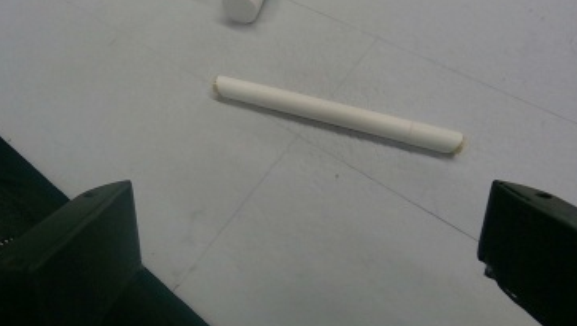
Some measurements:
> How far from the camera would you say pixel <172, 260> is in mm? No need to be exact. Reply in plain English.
Pixel <172, 260> appears at a camera distance of 179 mm.
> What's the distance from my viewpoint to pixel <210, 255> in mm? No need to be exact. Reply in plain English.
Pixel <210, 255> is at a depth of 179 mm.
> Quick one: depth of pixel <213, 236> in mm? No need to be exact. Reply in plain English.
From the lens, pixel <213, 236> is about 183 mm away.
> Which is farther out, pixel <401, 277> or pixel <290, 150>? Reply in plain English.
Checking pixel <401, 277> against pixel <290, 150>, the farther from the camera turns out to be pixel <290, 150>.
